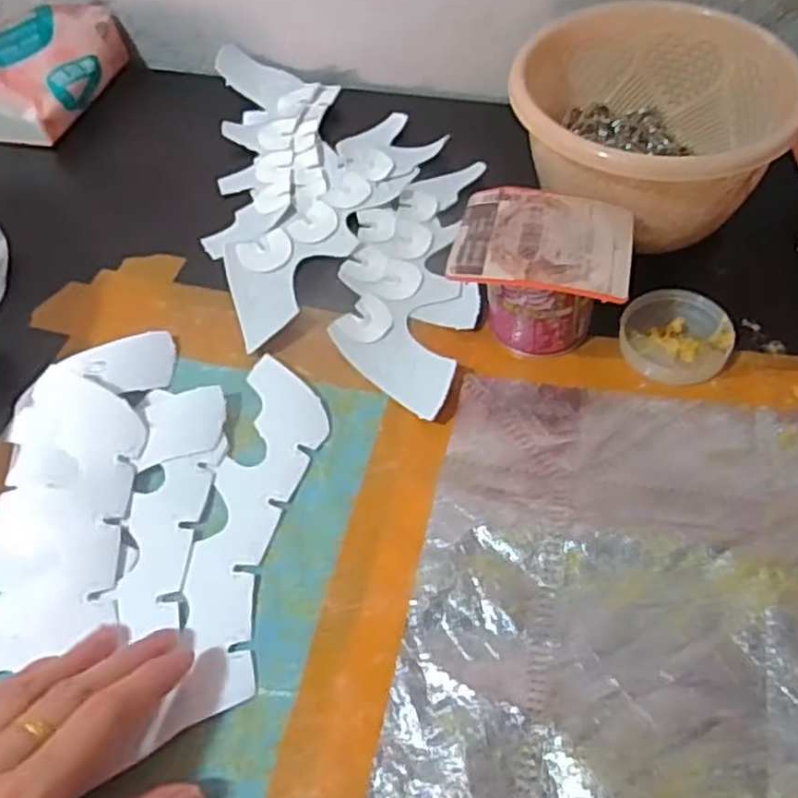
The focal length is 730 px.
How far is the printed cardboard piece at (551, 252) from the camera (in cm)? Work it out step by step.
Edges: (458, 230), (632, 256)
True size ≈ 9.8 cm
Size in pixels = √((632 - 458)² + (256 - 230)²) = 176 px
Depth = focal length · true size / size in pixels = 730 · 9.8 / 176 = 40.6 cm
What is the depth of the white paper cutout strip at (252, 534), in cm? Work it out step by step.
Edges: (298, 377), (206, 653)
True size ≈ 15.1 cm
Size in pixels = √((298 - 206)² + (653 - 377)²) = 291 px
Depth = focal length · true size / size in pixels = 730 · 15.1 / 291 = 37.9 cm
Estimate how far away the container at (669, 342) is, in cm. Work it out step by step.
Edges: (618, 336), (735, 336)
True size ≈ 7.1 cm
Size in pixels = 735 - 618 = 117 px
Depth = focal length · true size / size in pixels = 730 · 7.1 / 117 = 44.3 cm
